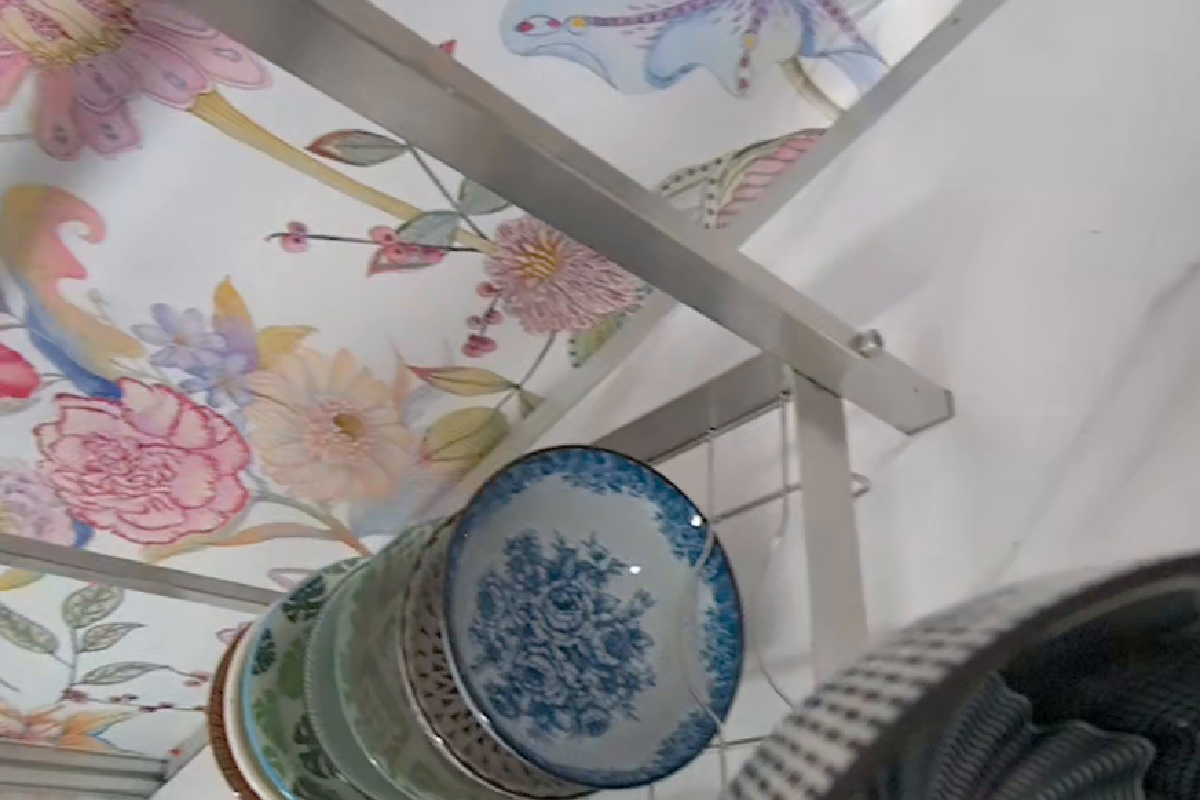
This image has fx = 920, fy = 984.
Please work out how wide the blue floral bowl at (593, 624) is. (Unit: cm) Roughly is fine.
11 cm
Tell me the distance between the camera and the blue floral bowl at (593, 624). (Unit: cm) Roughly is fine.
36 cm
